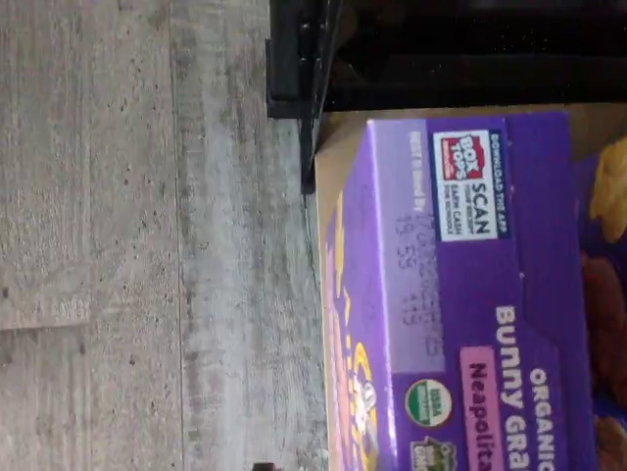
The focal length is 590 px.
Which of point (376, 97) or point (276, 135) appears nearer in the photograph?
point (376, 97)

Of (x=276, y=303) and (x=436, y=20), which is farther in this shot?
(x=276, y=303)

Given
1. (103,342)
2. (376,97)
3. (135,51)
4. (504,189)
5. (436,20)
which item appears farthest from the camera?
(135,51)

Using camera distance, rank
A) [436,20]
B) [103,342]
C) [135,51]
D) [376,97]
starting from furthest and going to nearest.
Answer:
1. [135,51]
2. [103,342]
3. [376,97]
4. [436,20]

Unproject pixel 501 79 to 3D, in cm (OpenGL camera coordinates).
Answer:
(9.2, 8.5, -30.6)

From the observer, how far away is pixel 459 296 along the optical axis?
128 millimetres

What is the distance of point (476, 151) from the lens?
13.2cm

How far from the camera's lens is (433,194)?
0.427ft

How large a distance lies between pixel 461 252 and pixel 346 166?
0.213m

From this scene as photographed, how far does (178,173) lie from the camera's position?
0.403 metres

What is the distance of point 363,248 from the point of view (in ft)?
0.490

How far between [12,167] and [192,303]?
15.0cm

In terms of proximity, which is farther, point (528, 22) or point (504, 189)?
point (528, 22)

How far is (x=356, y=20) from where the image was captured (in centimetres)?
26.3

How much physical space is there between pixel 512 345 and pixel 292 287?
279 mm

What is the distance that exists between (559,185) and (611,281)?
0.358 feet

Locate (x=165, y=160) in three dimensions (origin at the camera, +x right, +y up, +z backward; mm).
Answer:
(-107, 58, -403)

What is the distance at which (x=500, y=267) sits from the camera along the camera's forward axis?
12.9 cm

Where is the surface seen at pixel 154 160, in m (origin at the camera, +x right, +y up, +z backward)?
(-0.114, 0.058, -0.403)

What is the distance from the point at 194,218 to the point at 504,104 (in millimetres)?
209

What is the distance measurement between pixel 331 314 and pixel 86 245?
212 millimetres

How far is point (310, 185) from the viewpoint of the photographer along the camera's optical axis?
0.391 m

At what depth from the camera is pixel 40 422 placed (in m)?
0.373
